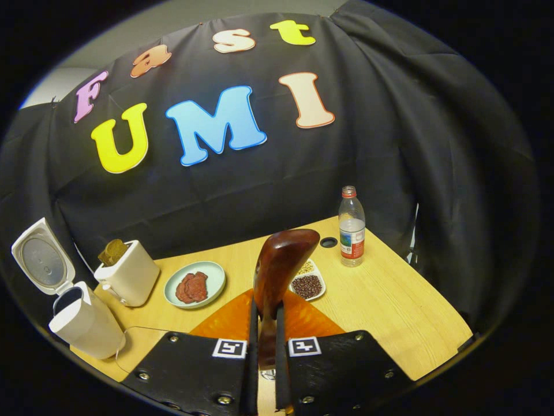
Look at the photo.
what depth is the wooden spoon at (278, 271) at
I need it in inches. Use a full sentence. The wooden spoon at (278, 271) sits 3.5 inches from the camera.
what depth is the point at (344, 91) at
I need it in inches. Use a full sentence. From the lens, the point at (344, 91) is about 23.4 inches away.
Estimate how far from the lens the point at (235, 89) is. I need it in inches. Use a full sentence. The point at (235, 89) appears at a camera distance of 22.3 inches.
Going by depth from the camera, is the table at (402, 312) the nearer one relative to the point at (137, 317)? Yes.
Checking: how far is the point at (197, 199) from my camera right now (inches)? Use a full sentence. The picture puts the point at (197, 199) at a depth of 27.3 inches.
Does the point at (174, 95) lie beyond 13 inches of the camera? Yes.
